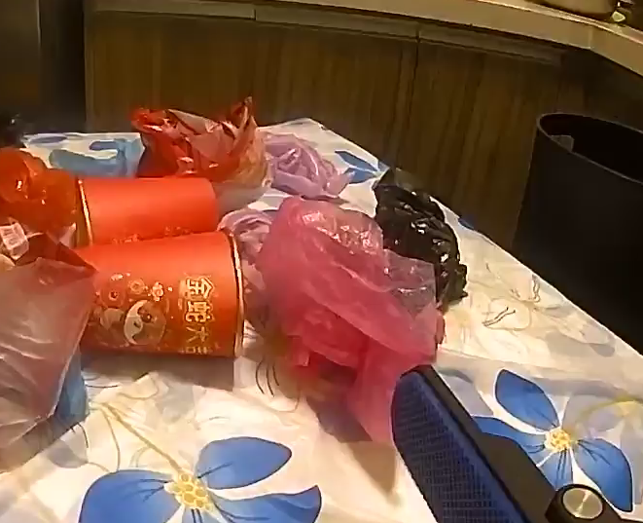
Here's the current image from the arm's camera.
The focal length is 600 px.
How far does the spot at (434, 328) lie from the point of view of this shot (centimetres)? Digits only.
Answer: 26.3
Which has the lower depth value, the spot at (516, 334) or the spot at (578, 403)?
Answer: spot at (578, 403)
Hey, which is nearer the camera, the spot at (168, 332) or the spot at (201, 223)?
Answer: spot at (168, 332)
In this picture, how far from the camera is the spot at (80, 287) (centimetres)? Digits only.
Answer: 23.3
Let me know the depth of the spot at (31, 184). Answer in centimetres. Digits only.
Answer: 29.0
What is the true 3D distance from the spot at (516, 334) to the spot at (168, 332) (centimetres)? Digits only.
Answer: 23.1
